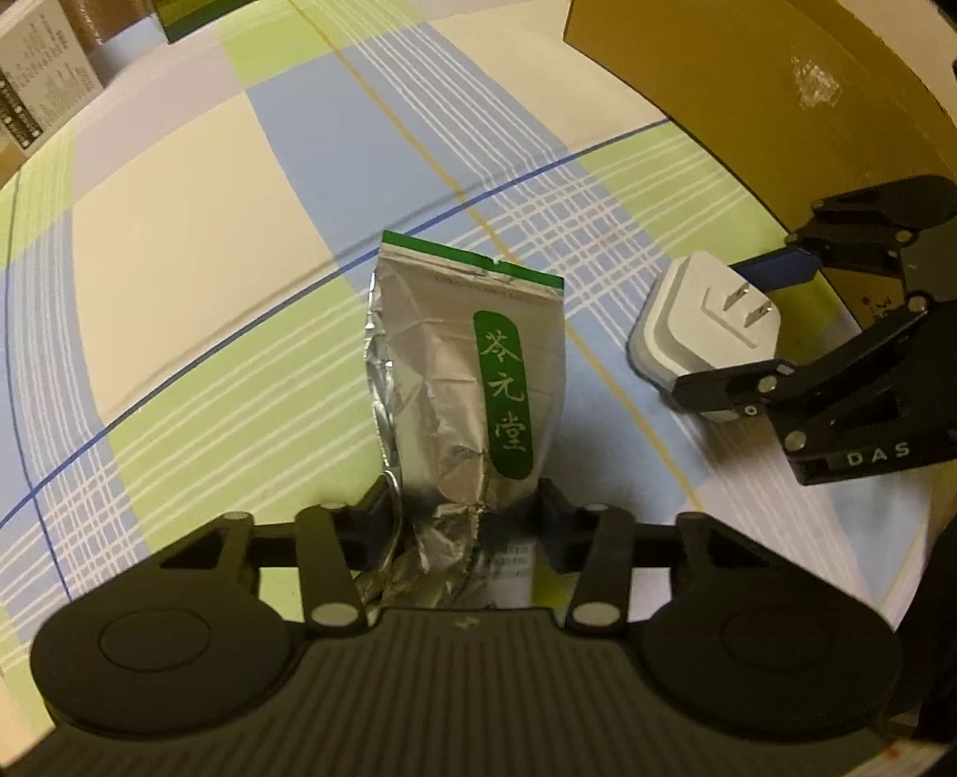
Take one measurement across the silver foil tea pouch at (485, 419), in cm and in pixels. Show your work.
True span ≈ 6.1 cm
Edges: (376, 418), (557, 420)
Span in the image = √((557 − 376)² + (420 − 418)²) = 181 px
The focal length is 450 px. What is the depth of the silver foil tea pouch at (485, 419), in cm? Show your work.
Distance = focal length × true span / span in the image = 450 × 6.1 / 181 = 15.2 cm
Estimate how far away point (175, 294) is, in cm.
18.6
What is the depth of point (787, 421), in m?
0.112
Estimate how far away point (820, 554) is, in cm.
17.6
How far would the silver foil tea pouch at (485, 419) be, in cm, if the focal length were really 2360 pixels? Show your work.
Distance = focal length × true span / span in the image = 2360 × 6.1 / 181 = 79.5 cm
